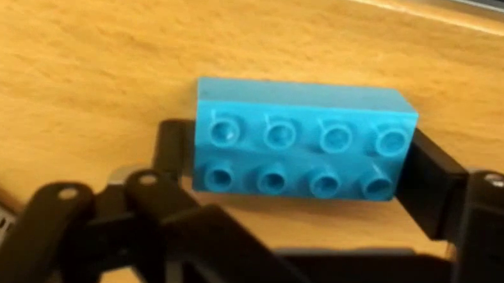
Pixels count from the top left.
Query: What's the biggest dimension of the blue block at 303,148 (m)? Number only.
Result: 0.065
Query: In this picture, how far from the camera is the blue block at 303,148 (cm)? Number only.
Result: 14.4
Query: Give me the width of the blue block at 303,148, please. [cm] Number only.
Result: 3.7
